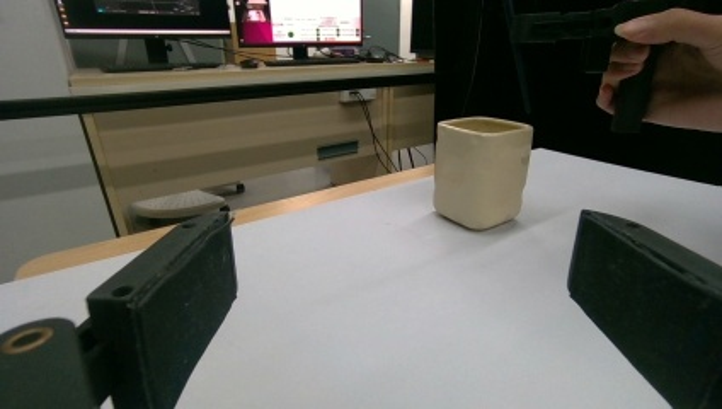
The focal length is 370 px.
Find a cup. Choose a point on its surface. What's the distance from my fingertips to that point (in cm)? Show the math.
Where the fingertips would meet: at (393, 229), depth: about 11.4 cm
Cup: at (482, 144), depth: about 35.7 cm
Forward = object depth - fingertip depth = 35.7 - 11.4 = 24.3 cm
Right of the fingertips: about 10.7 cm
Down from the fingertips: about -6.6 cm
Straight-line distance = sqrt(forward^2 + right^2 + down^2) = sqrt(24.3^2 + 10.7^2 + (-6.6)^2) = 27.4 cm
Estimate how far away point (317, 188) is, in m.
2.18
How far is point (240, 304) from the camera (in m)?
0.29
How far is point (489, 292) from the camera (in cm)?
30.3
